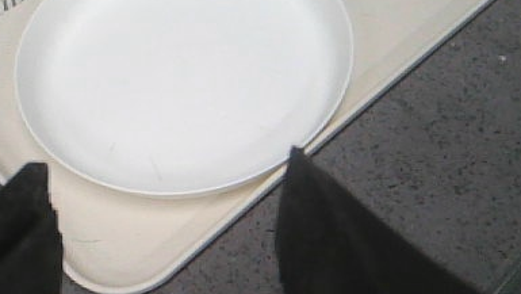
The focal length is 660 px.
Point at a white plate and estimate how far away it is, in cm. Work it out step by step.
Pixel: (190, 54)
Edges: (18, 91), (351, 36)
Span in pixels = sqrt((351 - 18)^2 + (91 - 36)^2) = 338 px
Actual span ≈ 18.0 cm
Depth = focal length * actual span / span in pixels = 660 * 18.0 / 338 = 35.1 cm
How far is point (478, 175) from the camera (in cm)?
31.4
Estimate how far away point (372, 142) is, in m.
0.33
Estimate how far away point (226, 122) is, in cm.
34.4
